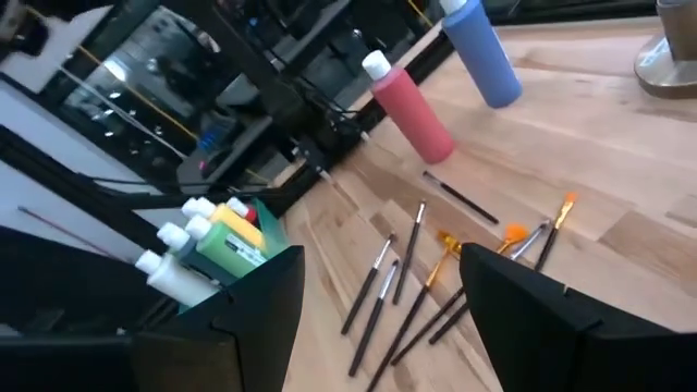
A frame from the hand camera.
Q1. what in-plane offset gets the end effector aligned with the red bottle in the wrist cam view
Answer in a sentence.
A1. Lining the jaws up with the red bottle requires a translation of 0.062 metres to the right and 0.002 metres up.

Q2. From the tips of the fingers, how far forward along the approach axis is the red bottle? Answer in a sentence.
A2. The fingertips would draw level with the red bottle after a forward move of 0.354 metres.

